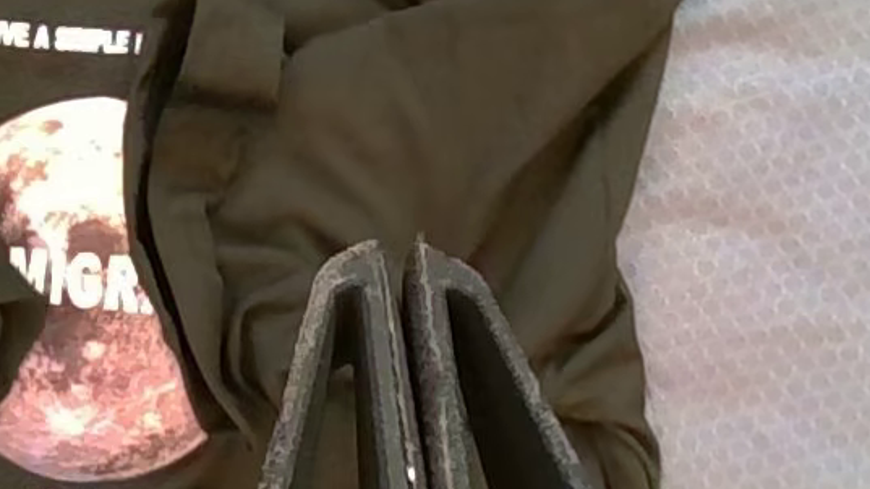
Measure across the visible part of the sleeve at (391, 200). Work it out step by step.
True size ≈ 16.7 cm
Endpoints: (141, 185), (623, 215)
Size in the image = √((623 - 141)² + (215 - 185)²) = 483 px
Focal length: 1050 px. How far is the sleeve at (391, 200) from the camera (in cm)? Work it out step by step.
Distance = focal length × true size / size in the image = 1050 × 16.7 / 483 = 36.3 cm
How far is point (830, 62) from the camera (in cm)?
38.0
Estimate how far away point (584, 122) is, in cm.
36.6
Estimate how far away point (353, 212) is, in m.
0.370
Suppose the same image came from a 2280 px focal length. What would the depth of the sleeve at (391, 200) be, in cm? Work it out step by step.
Distance = focal length × true size / size in the image = 2280 × 16.7 / 483 = 78.8 cm
